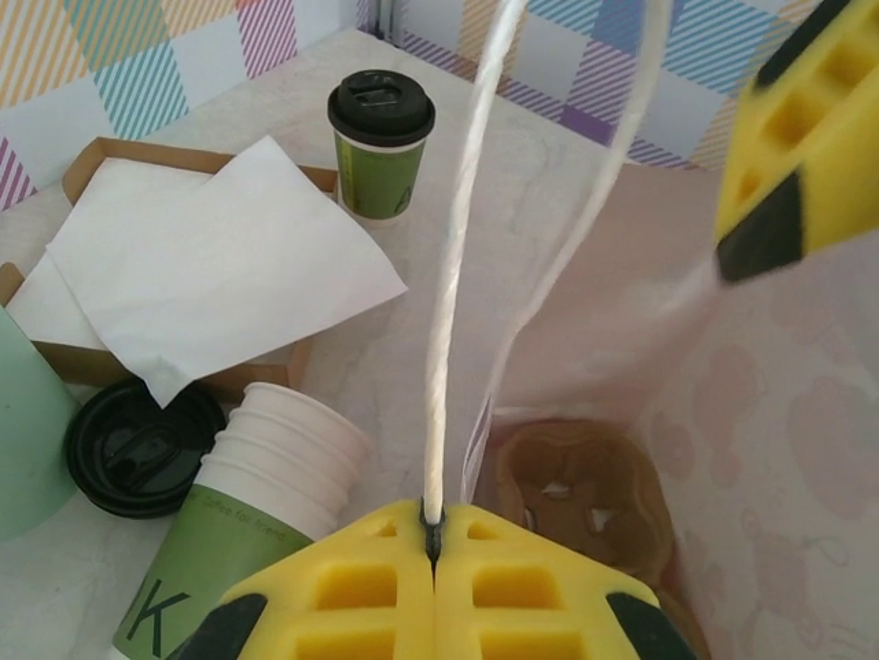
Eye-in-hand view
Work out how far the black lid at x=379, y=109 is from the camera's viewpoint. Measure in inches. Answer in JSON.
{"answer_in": 16.7}
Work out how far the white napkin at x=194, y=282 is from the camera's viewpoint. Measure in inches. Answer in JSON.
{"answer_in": 15.6}
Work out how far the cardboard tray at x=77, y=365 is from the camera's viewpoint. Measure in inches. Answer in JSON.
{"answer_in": 13.9}
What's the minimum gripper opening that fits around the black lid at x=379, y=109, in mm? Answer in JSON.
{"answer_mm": 86}
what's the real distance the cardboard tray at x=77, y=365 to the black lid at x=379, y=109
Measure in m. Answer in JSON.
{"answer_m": 0.285}
